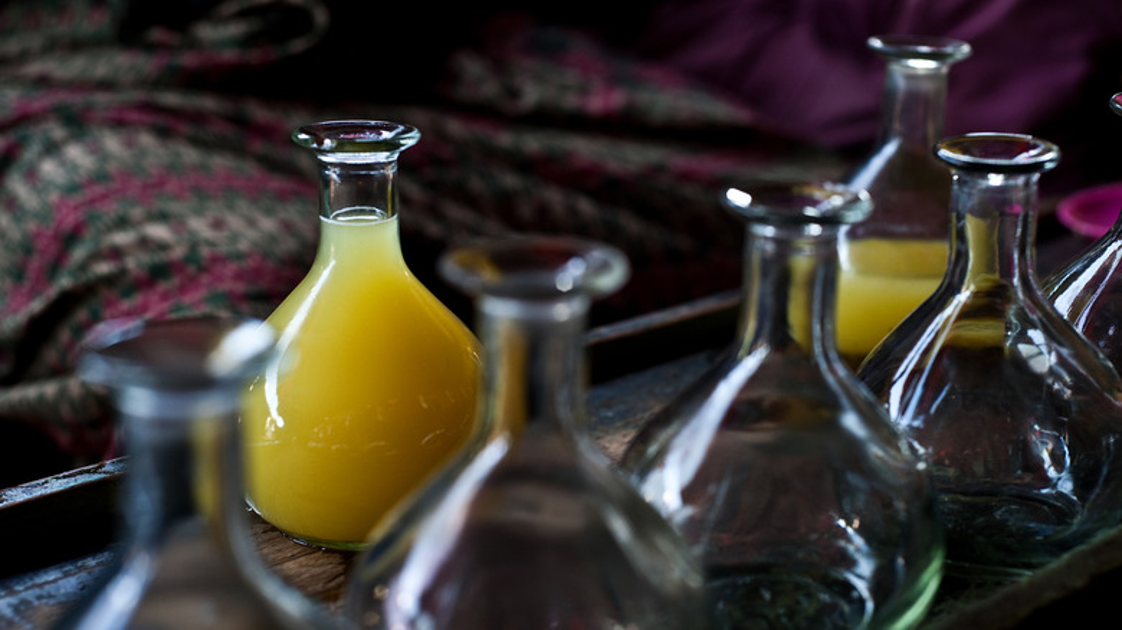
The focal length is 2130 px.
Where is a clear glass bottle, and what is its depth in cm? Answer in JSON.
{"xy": [356, 360], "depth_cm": 77.1}
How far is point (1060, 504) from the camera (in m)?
0.776
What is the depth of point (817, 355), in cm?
69.0
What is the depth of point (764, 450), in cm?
69.3
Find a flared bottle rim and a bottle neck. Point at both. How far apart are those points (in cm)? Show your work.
Flared bottle rim: pixel (176, 351), depth ≈ 57.4 cm
Bottle neck: pixel (532, 361), depth ≈ 60.4 cm
Gap in the image plane ≈ 9.6 cm
Depth gap = 60.4 − 57.4 = 3.0 cm
Distance = √(gap in the image plane² + depth gap²) = √(9.6² + 3.0²) = 10.1 cm
